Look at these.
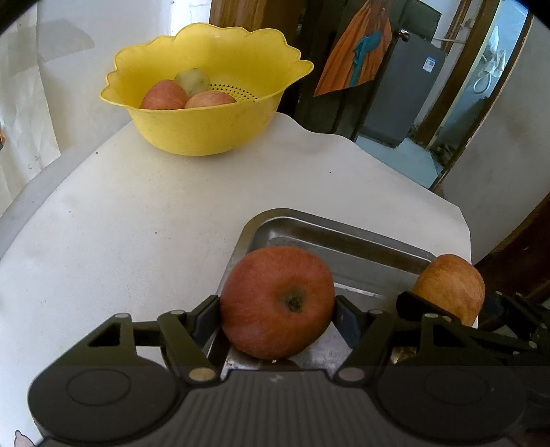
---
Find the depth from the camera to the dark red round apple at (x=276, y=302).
11.5 cm.
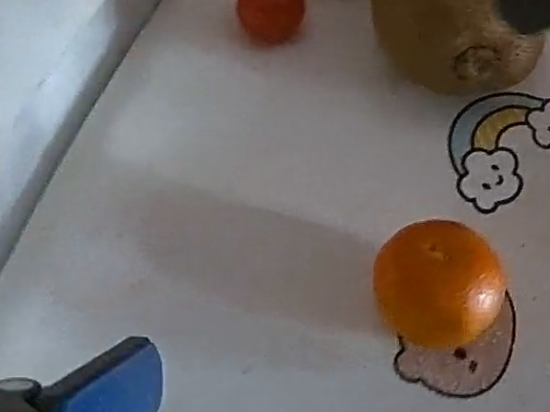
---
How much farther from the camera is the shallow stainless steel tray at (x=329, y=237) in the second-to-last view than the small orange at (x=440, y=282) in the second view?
4.1 cm.
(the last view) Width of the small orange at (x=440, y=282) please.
3.3 cm.
